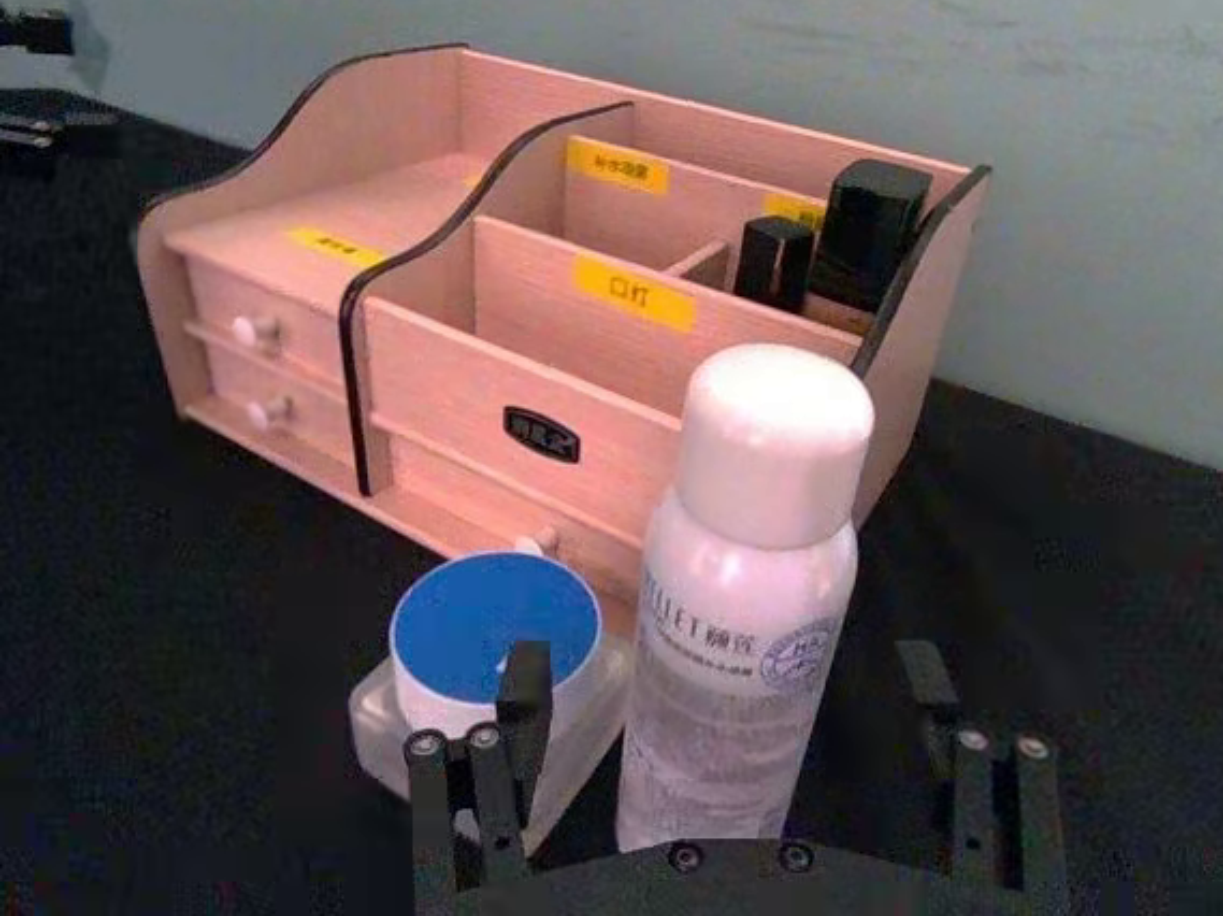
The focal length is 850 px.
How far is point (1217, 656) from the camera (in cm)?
30.9
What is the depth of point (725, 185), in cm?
33.1
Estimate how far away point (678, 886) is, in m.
0.099
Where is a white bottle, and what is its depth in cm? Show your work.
Position in the image: (746, 583)
Edges: (642, 591), (842, 614)
Size in pixels = sqrt((842 - 642)^2 + (614 - 591)^2) = 201 px
Actual size: about 4.1 cm
Depth = focal length * actual size / size in pixels = 850 * 4.1 / 201 = 17.3 cm
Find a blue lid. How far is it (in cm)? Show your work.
Position in the image: (484, 603)
Edges: (392, 627), (598, 627)
Size in pixels = 598 - 392 = 206 px
Actual size: about 5.2 cm
Depth = focal length * actual size / size in pixels = 850 * 5.2 / 206 = 21.5 cm
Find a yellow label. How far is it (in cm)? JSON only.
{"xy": [609, 282], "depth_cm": 30.3}
